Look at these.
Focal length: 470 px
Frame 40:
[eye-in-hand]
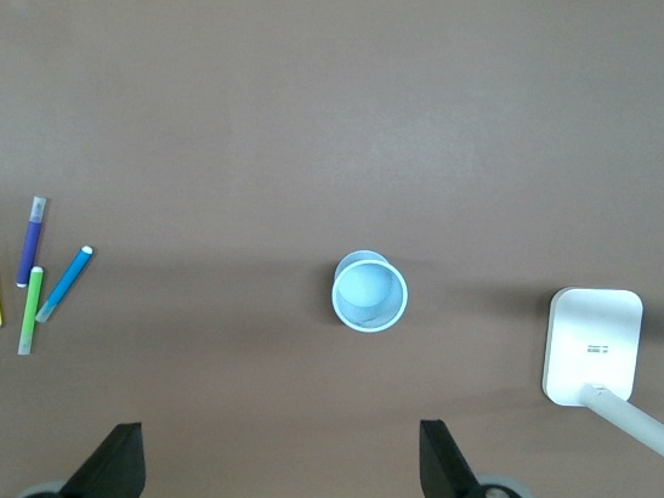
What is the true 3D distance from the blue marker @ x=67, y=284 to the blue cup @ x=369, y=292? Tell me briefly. Just about 42.6 cm.
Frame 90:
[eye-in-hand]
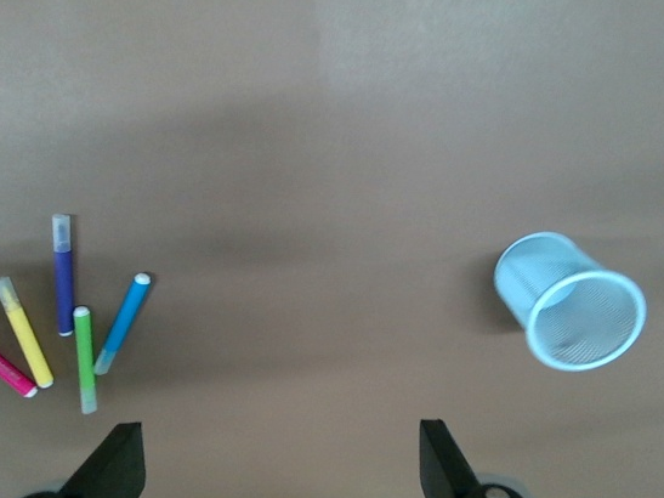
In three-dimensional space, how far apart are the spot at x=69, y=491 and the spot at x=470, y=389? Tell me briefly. Close to 46.5 cm.
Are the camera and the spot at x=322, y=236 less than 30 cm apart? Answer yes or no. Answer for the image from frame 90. no
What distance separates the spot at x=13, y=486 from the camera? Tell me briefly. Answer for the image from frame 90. Somewhere near 56.8 cm.
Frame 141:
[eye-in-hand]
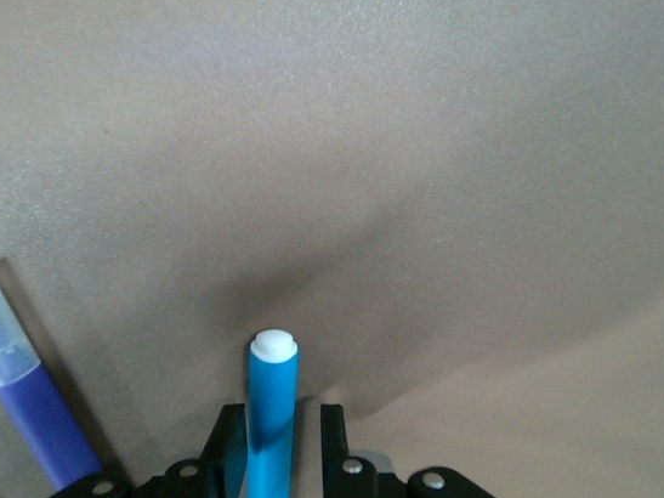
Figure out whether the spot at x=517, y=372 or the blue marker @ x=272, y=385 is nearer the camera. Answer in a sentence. The blue marker @ x=272, y=385 is closer.
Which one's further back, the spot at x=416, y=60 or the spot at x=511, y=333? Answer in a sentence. The spot at x=511, y=333 is further away.
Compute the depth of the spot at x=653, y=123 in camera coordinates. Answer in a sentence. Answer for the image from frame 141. The camera is 15.1 cm from the spot at x=653, y=123.
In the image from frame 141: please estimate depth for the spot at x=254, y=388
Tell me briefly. About 15.2 cm.
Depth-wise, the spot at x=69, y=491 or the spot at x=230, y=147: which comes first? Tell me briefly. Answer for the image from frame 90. Looks like the spot at x=69, y=491.
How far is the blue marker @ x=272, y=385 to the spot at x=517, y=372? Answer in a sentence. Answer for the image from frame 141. That's roughly 9.0 cm.
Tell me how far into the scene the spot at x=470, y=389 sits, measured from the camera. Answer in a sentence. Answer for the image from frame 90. The spot at x=470, y=389 sits about 51.2 cm away.
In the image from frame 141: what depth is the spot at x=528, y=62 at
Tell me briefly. Looks like 14.2 cm.
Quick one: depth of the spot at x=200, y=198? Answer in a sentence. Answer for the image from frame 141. I'd say 14.3 cm.
